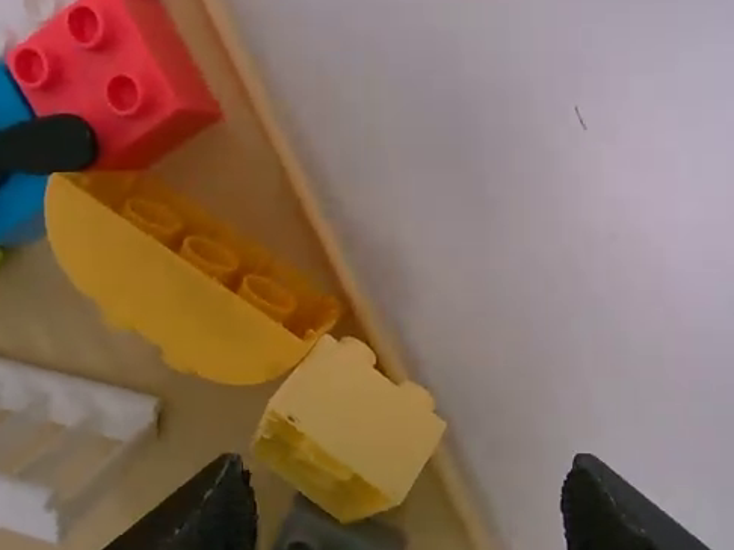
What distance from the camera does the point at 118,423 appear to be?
0.170 metres

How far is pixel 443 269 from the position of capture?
142 mm

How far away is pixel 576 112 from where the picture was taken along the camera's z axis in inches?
5.03

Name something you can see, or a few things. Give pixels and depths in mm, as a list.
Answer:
- pale yellow block [355, 428]: 118 mm
- red block [118, 74]: 126 mm
- dark grey block [339, 549]: 143 mm
- black propeller [18, 150]: 131 mm

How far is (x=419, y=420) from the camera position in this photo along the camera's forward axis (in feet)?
0.401

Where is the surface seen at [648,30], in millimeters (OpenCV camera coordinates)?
(60, -52, 121)

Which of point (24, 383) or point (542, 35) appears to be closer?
point (542, 35)

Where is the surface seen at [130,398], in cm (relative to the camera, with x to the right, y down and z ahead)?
(-6.5, 3.4, 16.7)

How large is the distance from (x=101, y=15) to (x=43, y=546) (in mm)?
160

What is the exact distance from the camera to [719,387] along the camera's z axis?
132 millimetres

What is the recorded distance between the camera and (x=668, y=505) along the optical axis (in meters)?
0.141

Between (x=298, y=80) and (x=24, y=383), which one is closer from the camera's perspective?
(x=298, y=80)

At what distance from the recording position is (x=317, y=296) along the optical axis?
5.67 inches

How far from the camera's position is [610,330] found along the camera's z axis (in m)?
0.136

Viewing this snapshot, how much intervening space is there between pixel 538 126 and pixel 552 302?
41 mm

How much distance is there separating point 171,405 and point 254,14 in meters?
0.105

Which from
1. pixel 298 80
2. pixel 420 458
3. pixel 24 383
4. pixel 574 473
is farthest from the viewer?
pixel 24 383

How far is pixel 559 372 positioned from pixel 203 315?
0.274 feet
